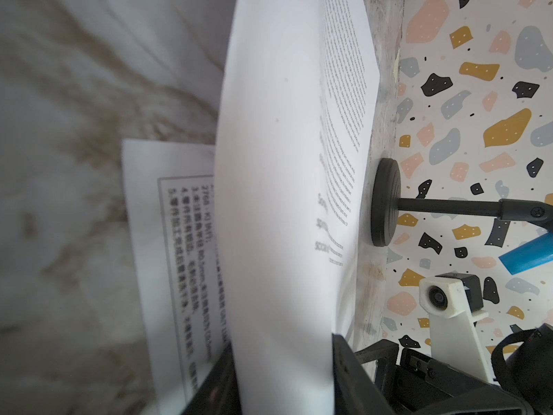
need distance pixel (x=542, y=291) to pixel (x=202, y=259)
Report lengths in cm.

About 56.5 centimetres, straight-line.

Distance to pixel (x=367, y=84) exceeds distance to pixel (x=156, y=212) by how much, in cm?

Approximately 14.0 centimetres.

What distance separates pixel (x=367, y=84) from pixel (x=156, y=212), in cm?

Looks like 20.6 centimetres.

What's the 3D distance pixel (x=109, y=58) to pixel (x=411, y=38), in cm?

Estimated: 46.6 centimetres.

Which is farther out, pixel (x=202, y=259) or pixel (x=411, y=38)?

Pixel (x=411, y=38) is farther.

What's the distance to pixel (x=542, y=291) from the camera position, in cm?

It's 36.2 centimetres away.

How much farther away does pixel (x=401, y=112) sit than pixel (x=109, y=58), in cm?

Roughly 35.2 centimetres.

